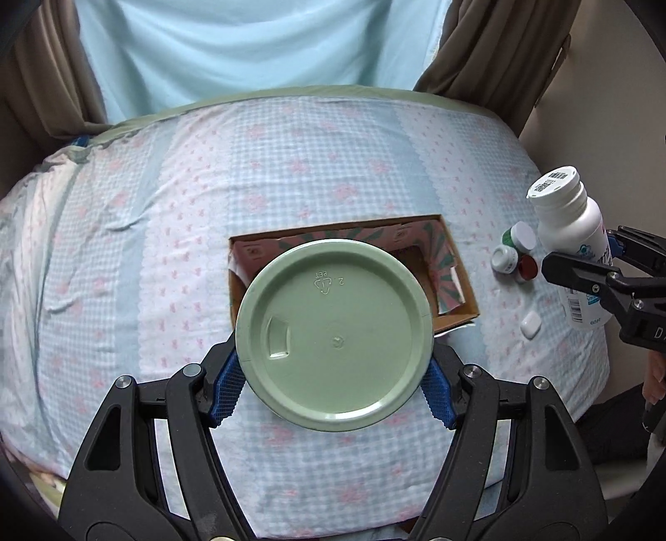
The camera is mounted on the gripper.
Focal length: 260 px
[request] Distance, the spot at (254, 441) to the pale green lid @ (333, 333)? (Unit: inches) No need to be exact.
[reply] 14 in
[request] What is the range offset of the spot at (178, 197) behind the spot at (320, 420)? (Unit: inches) No need to be exact.
[reply] 15 in
[request] Need depth of the pale green lid @ (333, 333) from the camera. (Unit: inches) No need to be exact.
[reply] 3 in
[request] For my depth test, please say which of the open cardboard box @ (452, 266) and the spot at (503, 178) is the farther object.
[reply] The spot at (503, 178)
[request] What distance is the spot at (382, 455) from the camera at? (Unit: inches) No need to be exact.
[reply] 12 in
